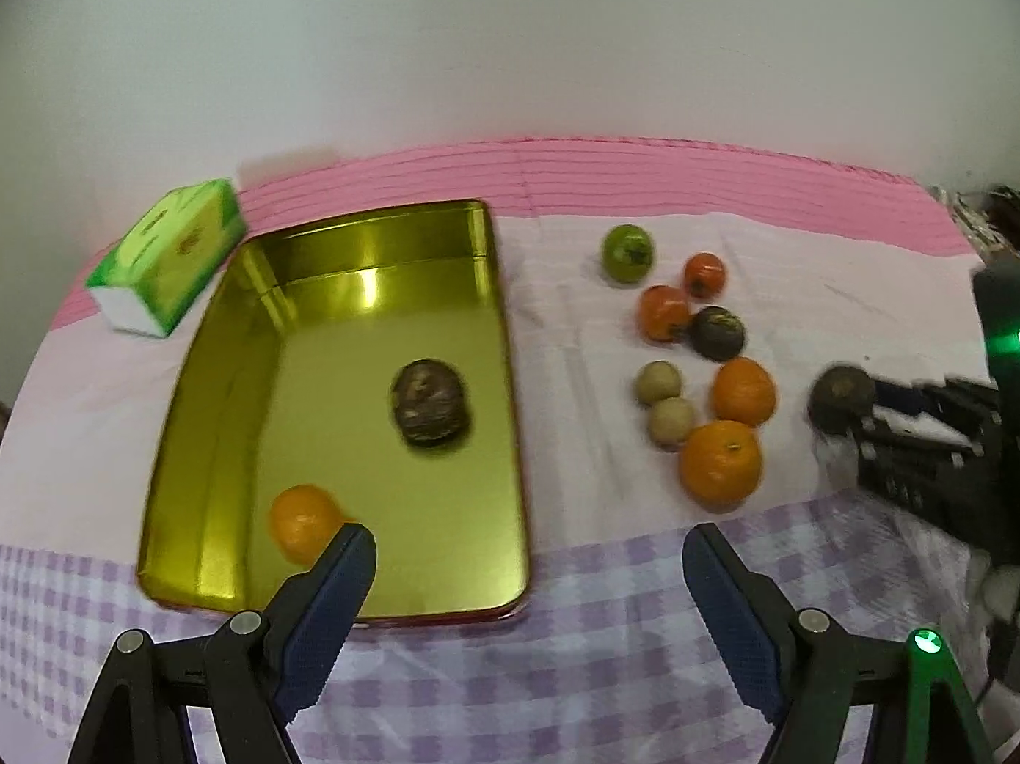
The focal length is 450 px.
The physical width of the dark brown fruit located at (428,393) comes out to 0.04 metres.
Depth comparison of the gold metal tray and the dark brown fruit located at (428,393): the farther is the gold metal tray.
